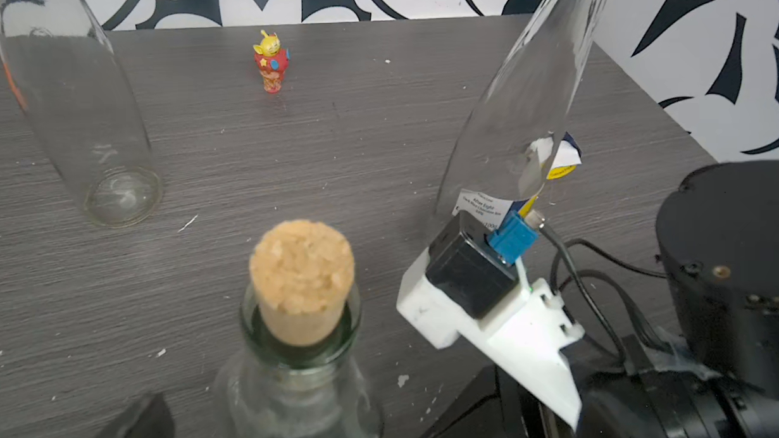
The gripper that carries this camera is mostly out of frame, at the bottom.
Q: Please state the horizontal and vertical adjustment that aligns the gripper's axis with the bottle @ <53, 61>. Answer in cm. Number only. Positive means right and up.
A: (-21.0, 2.6)
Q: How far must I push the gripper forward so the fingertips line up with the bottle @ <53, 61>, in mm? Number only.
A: 225
